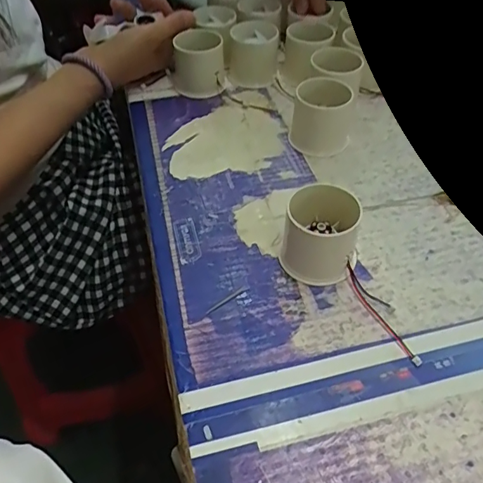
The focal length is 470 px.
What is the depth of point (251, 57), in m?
0.48
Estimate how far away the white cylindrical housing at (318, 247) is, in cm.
33.5
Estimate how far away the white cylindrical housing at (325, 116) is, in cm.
43.2
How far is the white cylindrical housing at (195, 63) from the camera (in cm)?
49.6
